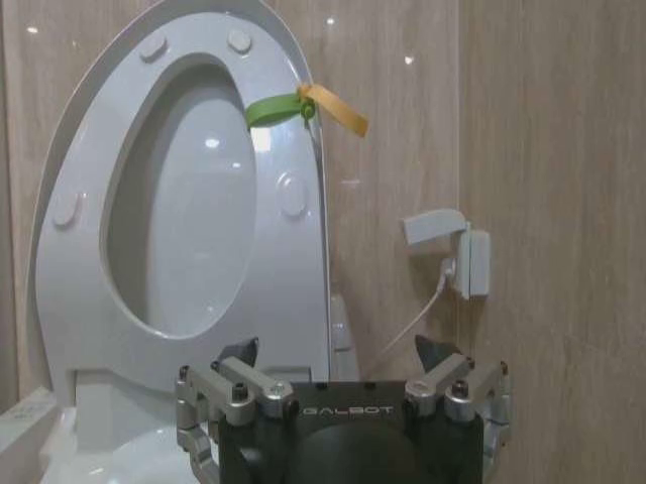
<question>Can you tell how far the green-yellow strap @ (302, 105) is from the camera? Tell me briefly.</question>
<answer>The z-distance from the camera to the green-yellow strap @ (302, 105) is 43.2 centimetres.</answer>
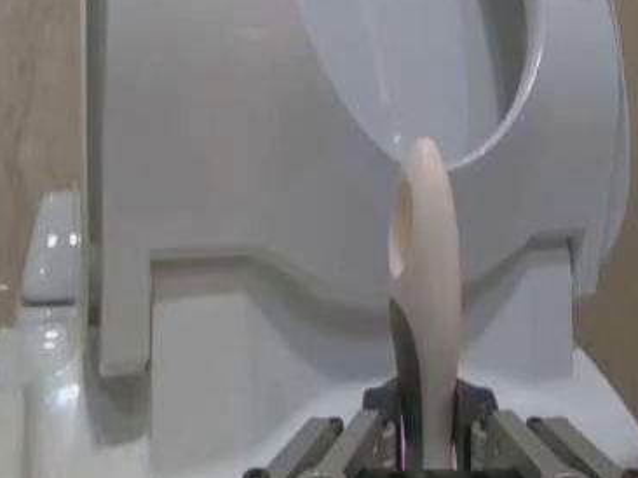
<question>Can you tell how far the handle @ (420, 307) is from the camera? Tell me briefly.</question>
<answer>The z-distance from the camera to the handle @ (420, 307) is 17.3 centimetres.</answer>
